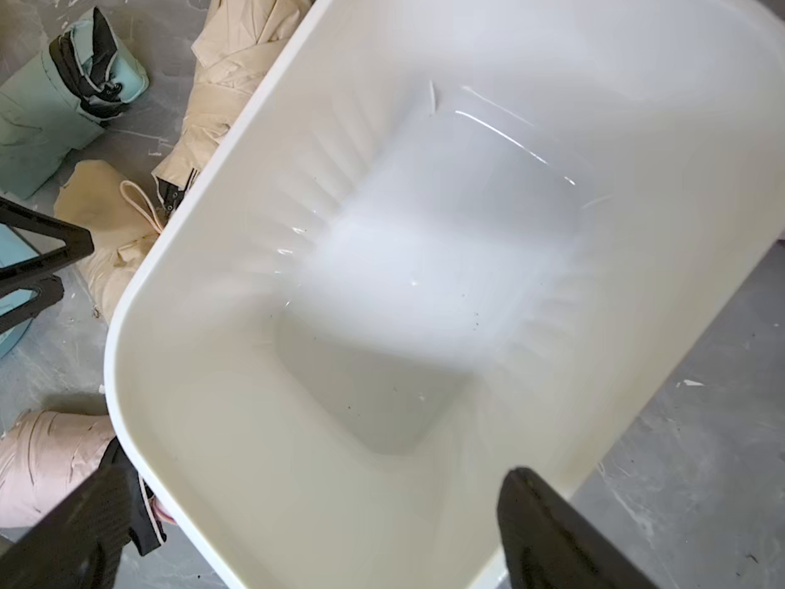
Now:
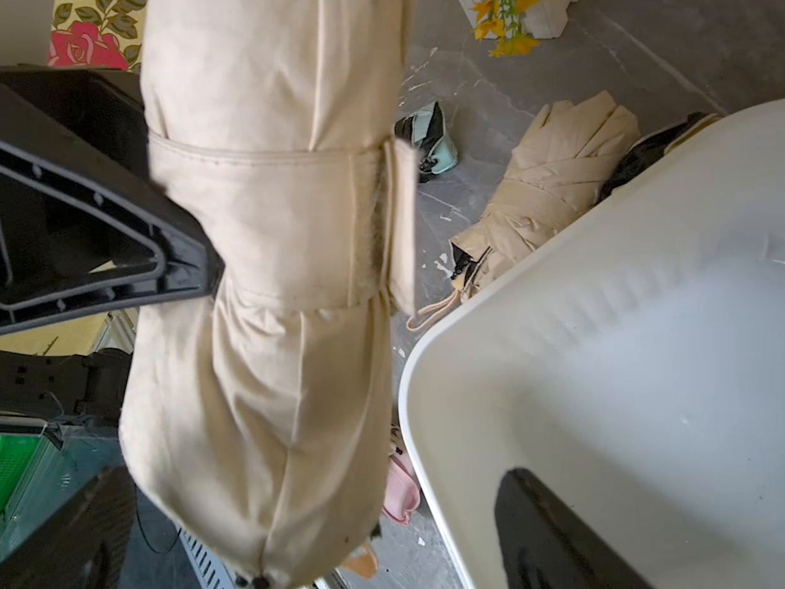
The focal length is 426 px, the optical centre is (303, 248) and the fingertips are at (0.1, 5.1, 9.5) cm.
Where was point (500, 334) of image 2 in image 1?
[226, 261]
